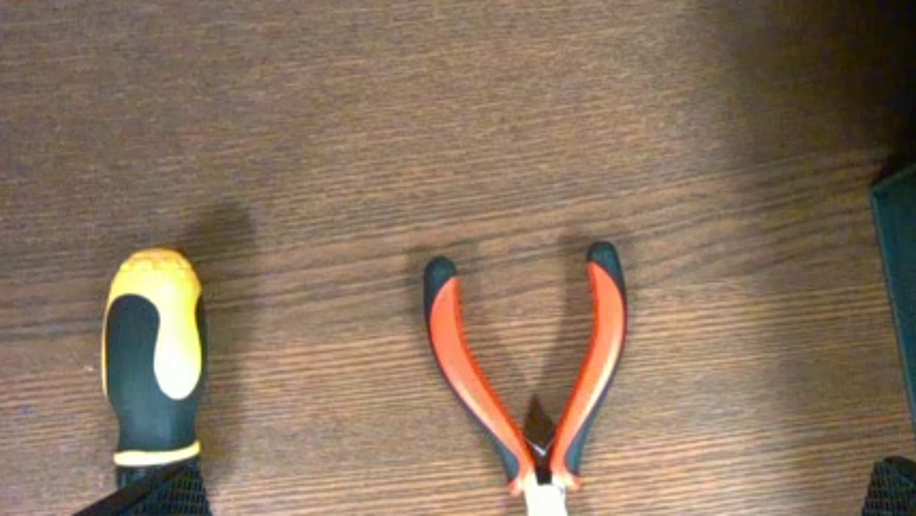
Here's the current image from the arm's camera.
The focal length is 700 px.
Question: If objects were handed over in order from the top of the image to the bottom, which of the yellow-and-black screwdriver handle at 150,326 or the red-orange-handled pliers at 542,467 would be handed over first?
Answer: the yellow-and-black screwdriver handle

Question: To put the red-orange-handled pliers at 542,467 on the opposite side of the yellow-and-black screwdriver handle at 150,326 in the camera's view, should it be moved left or right?
Answer: left

Question: If a cloth were dragged sideways across the view toward the right, which would be the final one it met, the yellow-and-black screwdriver handle at 150,326 or the red-orange-handled pliers at 542,467?
Answer: the red-orange-handled pliers

Question: Were the photo printed and hung upside down on a wall, which of the yellow-and-black screwdriver handle at 150,326 or the red-orange-handled pliers at 542,467 would be seen nearer the floor?
Answer: the yellow-and-black screwdriver handle

